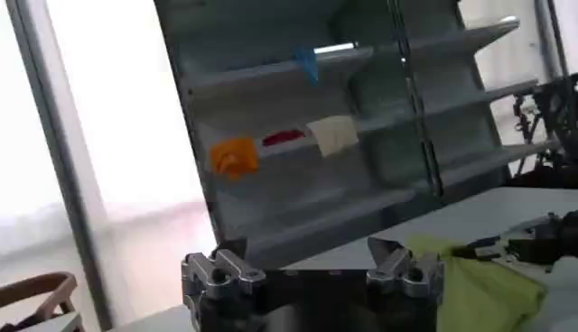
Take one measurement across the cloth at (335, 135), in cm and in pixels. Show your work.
Actual size: about 15.4 cm
Edge pixels: (328, 117), (341, 150)
Apparent size = sqrt((341 - 328)^2 + (150 - 117)^2) = 35 px
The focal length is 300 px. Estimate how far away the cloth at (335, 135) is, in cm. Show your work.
Depth = focal length * actual size / apparent size = 300 * 15.4 / 35 = 132.0 cm
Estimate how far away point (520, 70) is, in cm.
217.8
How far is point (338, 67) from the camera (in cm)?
144.4
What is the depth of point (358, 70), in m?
1.584
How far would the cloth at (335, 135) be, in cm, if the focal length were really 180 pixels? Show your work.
Depth = focal length * actual size / apparent size = 180 * 15.4 / 35 = 79.2 cm
